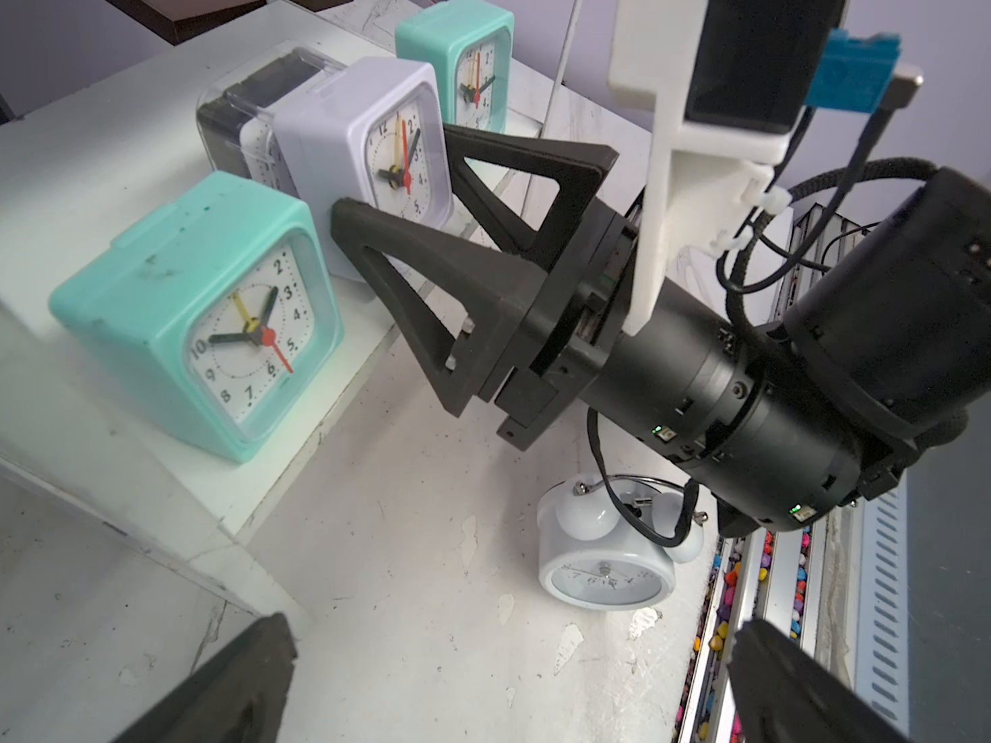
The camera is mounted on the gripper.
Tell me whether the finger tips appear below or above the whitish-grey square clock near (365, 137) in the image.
below
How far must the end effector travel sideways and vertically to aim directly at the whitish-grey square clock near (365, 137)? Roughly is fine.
left: 5 cm; up: 9 cm
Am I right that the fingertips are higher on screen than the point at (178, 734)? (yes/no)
yes
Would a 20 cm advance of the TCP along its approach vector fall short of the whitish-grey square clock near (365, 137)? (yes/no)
no
